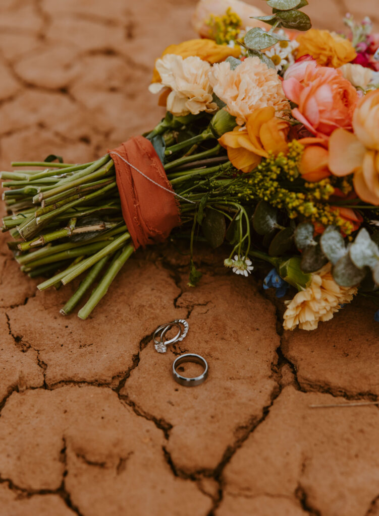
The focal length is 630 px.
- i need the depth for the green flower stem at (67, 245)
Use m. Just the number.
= 0.460
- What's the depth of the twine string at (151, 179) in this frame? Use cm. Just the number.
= 44.7
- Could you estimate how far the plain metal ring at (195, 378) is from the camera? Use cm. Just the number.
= 40.6
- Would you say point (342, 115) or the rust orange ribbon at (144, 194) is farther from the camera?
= rust orange ribbon at (144, 194)
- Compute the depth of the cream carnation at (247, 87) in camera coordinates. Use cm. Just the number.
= 40.8
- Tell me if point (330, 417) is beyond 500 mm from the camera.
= No
